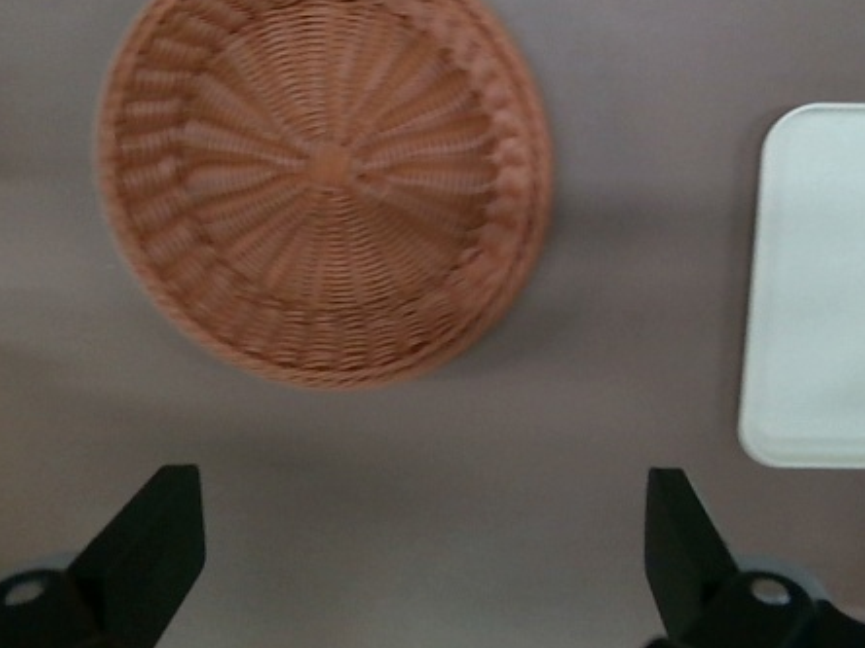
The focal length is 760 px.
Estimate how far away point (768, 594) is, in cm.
10.2
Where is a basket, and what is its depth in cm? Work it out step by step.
Position in the image: (322, 158)
Edge pixels: (98, 160), (550, 160)
Span in pixels = 550 - 98 = 452 px
Physical span ≈ 29.0 cm
Depth = focal length × physical span / span in pixels = 760 × 29.0 / 452 = 48.8 cm
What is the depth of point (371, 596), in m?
0.61
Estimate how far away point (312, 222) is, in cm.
52.9
